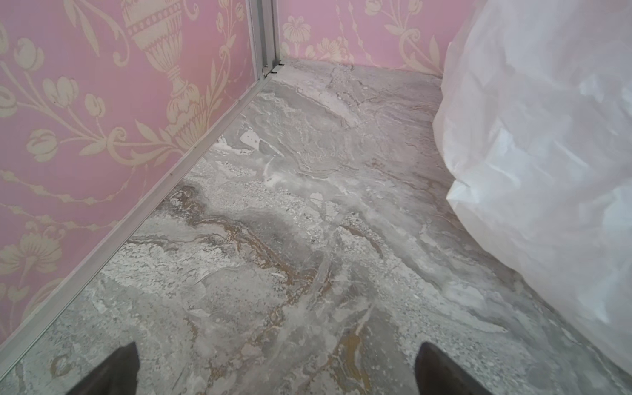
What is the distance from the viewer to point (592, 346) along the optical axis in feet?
0.618

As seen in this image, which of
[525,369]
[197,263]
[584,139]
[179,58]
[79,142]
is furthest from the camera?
[179,58]

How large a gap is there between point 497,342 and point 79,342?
0.846 feet

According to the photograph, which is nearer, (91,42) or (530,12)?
(530,12)

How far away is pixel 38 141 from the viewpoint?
7.75 inches

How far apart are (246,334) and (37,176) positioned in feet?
0.674

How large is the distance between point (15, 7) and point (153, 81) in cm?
12.6

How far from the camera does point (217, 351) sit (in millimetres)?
170

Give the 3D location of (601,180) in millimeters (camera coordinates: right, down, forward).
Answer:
(128, -7, 150)

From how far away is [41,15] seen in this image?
181 millimetres

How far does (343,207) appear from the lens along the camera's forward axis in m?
0.250

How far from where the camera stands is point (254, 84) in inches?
19.40

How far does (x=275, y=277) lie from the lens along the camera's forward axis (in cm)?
20.5

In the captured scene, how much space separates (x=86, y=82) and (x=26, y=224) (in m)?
0.120

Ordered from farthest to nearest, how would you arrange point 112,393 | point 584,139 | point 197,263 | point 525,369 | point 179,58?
1. point 179,58
2. point 197,263
3. point 525,369
4. point 584,139
5. point 112,393

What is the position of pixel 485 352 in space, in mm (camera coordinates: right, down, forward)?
(96, 83, 181)

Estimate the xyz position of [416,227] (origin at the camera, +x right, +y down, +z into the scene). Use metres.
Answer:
(0.076, 0.022, 0.239)

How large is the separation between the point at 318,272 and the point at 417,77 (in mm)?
307

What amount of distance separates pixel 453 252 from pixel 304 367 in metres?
0.132

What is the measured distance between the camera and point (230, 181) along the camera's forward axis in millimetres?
267

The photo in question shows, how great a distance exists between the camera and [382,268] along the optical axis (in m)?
0.214

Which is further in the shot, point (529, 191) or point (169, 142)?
point (169, 142)
